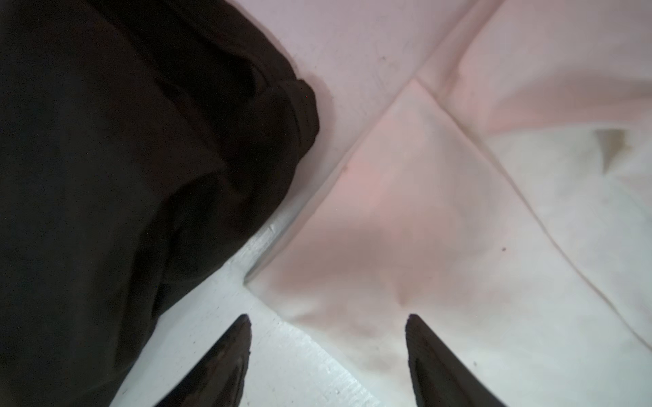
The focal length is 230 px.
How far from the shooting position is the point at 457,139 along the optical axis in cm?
9.4

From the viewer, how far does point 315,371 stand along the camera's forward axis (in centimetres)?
12.1

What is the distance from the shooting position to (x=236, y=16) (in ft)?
0.29

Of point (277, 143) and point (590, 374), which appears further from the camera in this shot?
point (590, 374)

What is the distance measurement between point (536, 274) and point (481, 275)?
0.02 meters

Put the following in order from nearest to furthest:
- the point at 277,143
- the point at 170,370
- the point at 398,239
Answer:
the point at 277,143 → the point at 398,239 → the point at 170,370

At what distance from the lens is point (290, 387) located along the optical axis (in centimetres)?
12.3

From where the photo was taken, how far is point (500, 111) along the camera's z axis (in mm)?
90

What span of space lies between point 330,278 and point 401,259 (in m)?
0.04

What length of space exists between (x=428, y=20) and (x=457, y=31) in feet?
0.04

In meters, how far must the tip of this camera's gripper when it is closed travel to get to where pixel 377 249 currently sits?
0.04

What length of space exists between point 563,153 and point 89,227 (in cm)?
15.4

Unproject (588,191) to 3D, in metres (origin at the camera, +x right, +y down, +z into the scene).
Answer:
(0.105, -0.004, 0.091)

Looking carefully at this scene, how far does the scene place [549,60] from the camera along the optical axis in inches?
3.41

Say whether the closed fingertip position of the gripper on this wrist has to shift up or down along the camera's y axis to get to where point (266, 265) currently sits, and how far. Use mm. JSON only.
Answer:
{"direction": "up", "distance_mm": 21}

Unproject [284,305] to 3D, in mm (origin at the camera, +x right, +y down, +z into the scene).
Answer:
(-21, 49, 115)

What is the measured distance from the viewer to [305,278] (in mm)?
112

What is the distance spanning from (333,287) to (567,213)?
103mm

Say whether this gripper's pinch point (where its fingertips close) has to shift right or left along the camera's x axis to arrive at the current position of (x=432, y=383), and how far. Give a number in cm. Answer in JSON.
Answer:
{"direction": "right", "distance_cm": 3.4}

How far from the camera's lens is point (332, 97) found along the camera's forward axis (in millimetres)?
96

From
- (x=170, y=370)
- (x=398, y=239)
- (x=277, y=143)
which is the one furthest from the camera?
(x=170, y=370)

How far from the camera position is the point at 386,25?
90mm

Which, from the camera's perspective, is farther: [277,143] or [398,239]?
[398,239]

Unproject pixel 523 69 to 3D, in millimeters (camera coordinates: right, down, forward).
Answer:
(76, -47, 88)

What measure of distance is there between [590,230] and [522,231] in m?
0.03

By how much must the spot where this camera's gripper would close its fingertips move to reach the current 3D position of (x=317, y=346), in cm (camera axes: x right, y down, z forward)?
(-0.4, 2.0, 2.4)
